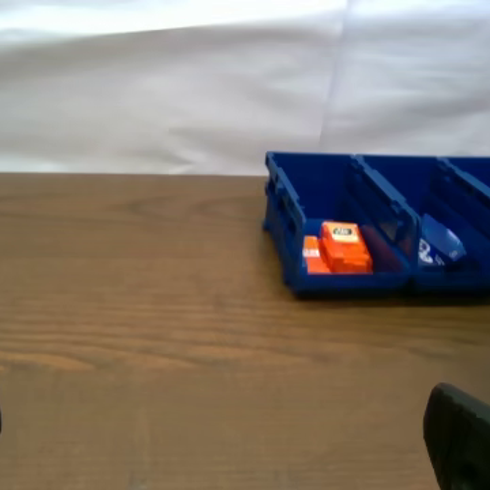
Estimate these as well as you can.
If we only count the gripper's forward direction, how far is the blue candy at (x=440, y=248) from the fingertips? Reply in plain English.
Answer:
31.5 centimeters from the fingertips.
whats the distance to the orange candies at (x=339, y=248) from the gripper fingers
Reply in plain English.
Answer:
33.8 centimeters from the fingertips.
On which side, left or right, of the fingers is the blue candy at (x=440, y=248)? Reply in plain English.
Answer:
Right, no doubt.
